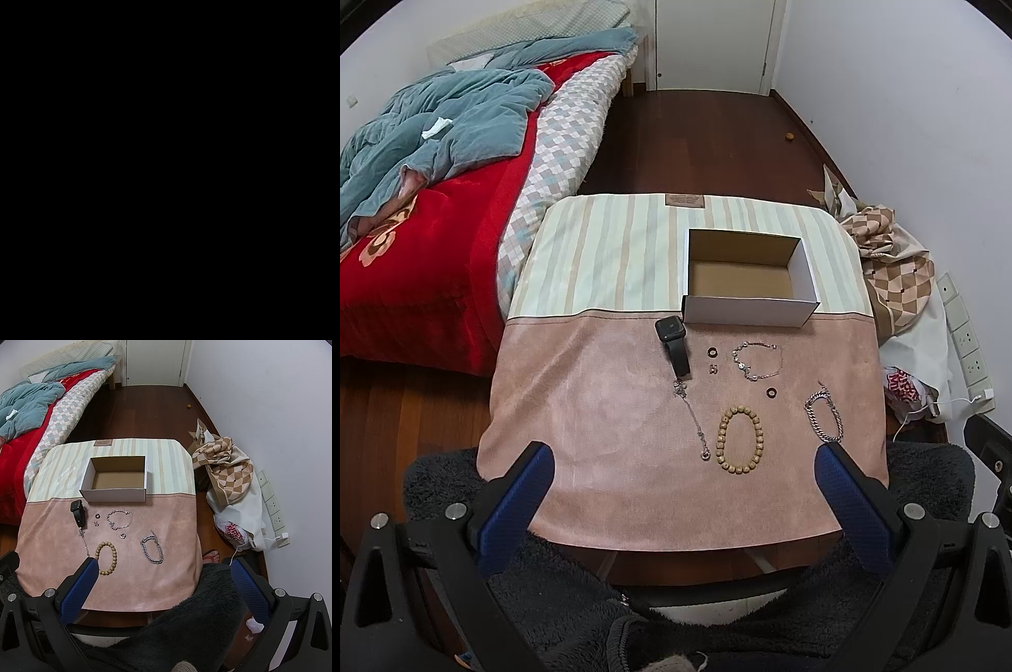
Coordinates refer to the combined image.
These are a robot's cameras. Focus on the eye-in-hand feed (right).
Operator: how far the empty white cardboard box @ (750, 305) from the dark fleece garment @ (629, 620)
Use a full sentence.
Robot: distance from the empty white cardboard box @ (750, 305) to the dark fleece garment @ (629, 620) is roughly 40.5 cm
Operator: how far away is the empty white cardboard box @ (750, 305) from the camera in this shot
Use a full sentence.
Robot: The depth of the empty white cardboard box @ (750, 305) is 40.9 cm.
Operator: From where this photo was taken, how far away is the dark fleece garment @ (629, 620)? Use a full sentence.
Robot: Judging by eye, the dark fleece garment @ (629, 620) is 22.1 cm from the camera.
Operator: How much farther off is the spot at (832, 232) than the black smartwatch @ (674, 344)? Use a full sentence.
Robot: Behind the black smartwatch @ (674, 344), at a greater camera distance, sits the spot at (832, 232), by 15.3 cm.
